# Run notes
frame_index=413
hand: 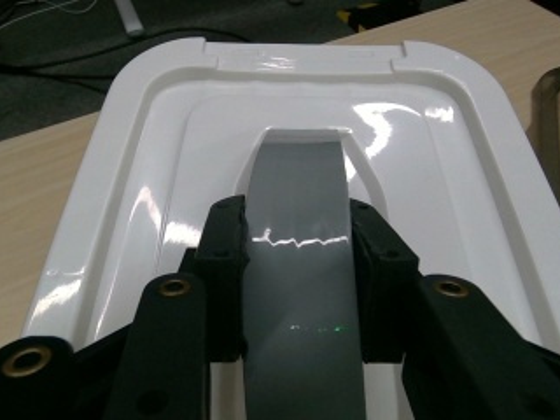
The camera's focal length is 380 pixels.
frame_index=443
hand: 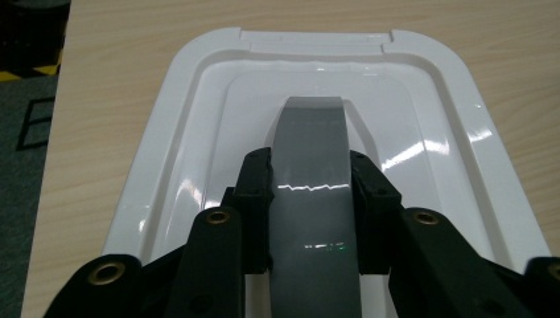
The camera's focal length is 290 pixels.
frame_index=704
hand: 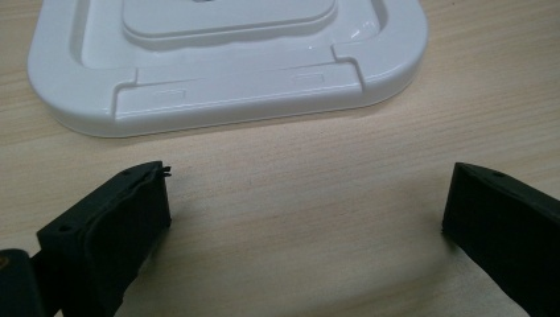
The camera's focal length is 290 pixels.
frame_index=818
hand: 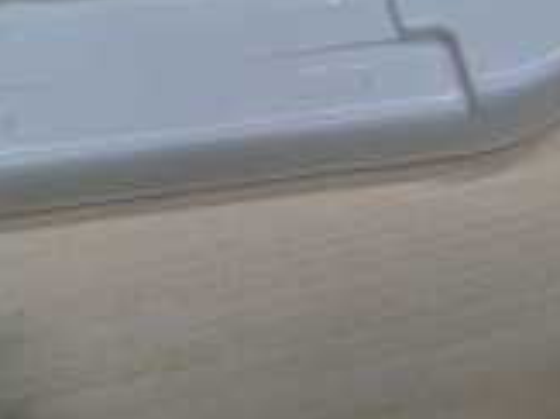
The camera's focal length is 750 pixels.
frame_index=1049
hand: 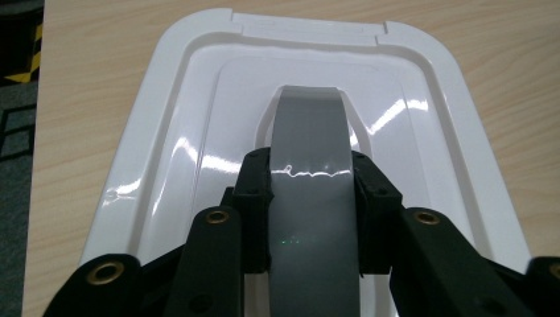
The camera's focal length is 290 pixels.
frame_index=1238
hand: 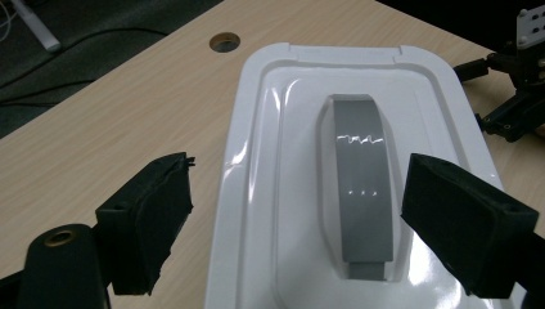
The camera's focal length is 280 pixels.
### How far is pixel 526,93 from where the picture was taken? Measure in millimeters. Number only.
287

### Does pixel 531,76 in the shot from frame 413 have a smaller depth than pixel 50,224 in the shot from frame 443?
no

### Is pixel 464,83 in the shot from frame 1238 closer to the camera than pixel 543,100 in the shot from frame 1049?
no

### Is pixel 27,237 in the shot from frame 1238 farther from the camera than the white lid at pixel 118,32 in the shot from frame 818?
yes

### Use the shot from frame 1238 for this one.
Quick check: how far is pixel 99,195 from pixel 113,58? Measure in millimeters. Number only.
1349

